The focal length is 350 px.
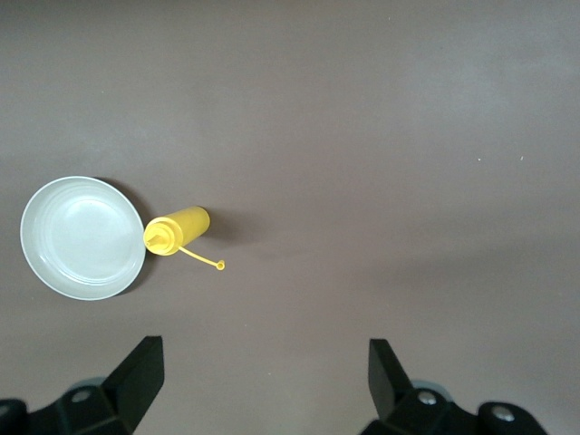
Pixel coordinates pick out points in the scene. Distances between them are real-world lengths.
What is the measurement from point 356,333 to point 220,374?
245 mm

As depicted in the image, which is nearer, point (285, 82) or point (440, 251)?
point (285, 82)

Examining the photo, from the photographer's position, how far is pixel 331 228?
1.827ft

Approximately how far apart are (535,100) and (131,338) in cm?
74.9

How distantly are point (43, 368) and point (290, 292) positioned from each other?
1.503ft

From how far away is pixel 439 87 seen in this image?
0.52 metres

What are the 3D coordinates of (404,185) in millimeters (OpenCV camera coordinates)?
(174, -52, 544)

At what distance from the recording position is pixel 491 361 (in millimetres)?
589

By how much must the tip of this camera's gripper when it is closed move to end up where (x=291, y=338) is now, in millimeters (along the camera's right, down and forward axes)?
(9, 141, 426)

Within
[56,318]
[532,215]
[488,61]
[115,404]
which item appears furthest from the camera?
[56,318]

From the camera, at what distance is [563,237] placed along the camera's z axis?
21.75 inches

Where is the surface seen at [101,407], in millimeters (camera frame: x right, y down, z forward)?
(-56, 56, 103)

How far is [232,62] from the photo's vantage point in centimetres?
52.1

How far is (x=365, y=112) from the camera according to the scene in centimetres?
52.8

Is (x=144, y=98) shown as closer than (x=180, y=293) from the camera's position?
Yes

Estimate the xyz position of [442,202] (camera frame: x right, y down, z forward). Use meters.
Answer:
(0.236, -0.026, 0.548)

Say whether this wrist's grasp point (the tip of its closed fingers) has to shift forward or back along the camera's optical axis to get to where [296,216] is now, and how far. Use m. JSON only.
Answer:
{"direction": "forward", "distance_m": 0.391}

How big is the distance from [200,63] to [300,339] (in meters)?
0.47

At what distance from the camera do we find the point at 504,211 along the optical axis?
0.55m

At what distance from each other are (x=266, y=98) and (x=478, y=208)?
0.37m

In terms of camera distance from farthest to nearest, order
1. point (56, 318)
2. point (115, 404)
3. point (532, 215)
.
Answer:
point (56, 318), point (532, 215), point (115, 404)

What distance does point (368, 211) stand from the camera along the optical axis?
0.55 metres

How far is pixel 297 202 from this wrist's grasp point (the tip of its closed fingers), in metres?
0.40

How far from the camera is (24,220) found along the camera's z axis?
1.781ft

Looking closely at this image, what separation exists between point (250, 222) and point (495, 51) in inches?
17.55

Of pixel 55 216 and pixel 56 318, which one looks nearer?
pixel 55 216

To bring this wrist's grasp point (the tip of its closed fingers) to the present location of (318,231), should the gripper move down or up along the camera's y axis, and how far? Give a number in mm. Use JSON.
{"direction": "up", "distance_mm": 40}
